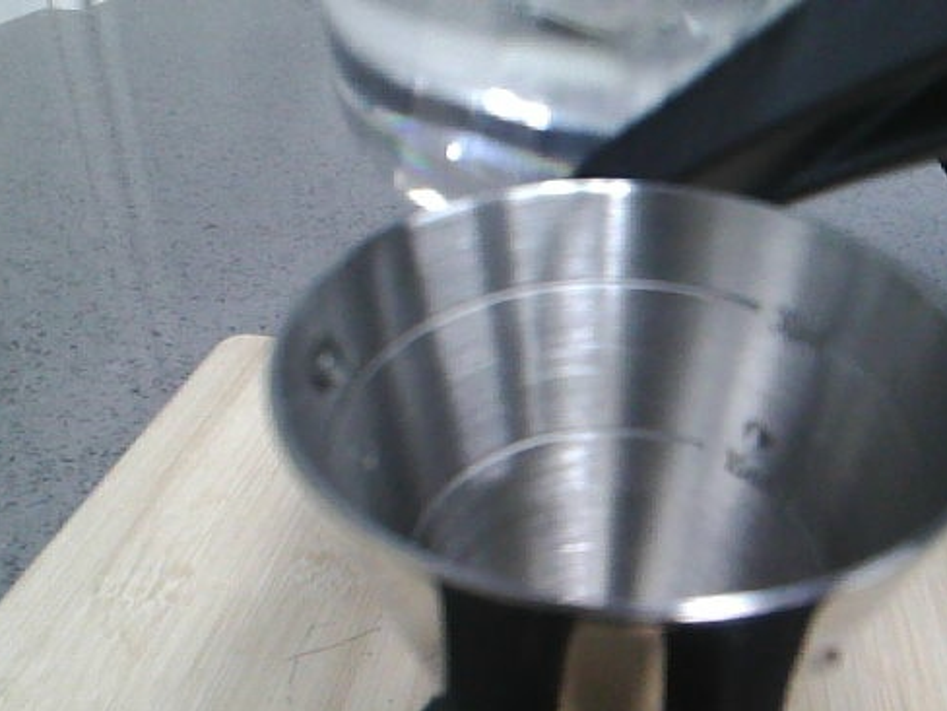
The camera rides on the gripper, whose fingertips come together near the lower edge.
Shift the hand to face the black handle at (852, 88): how much over and up or down? A rough figure will do. Spell it out.
right: two centimetres, up: seven centimetres

Where along the depth axis is the black handle at (852, 88), counting from the camera? A rough figure will do. Spell it out.
eight centimetres

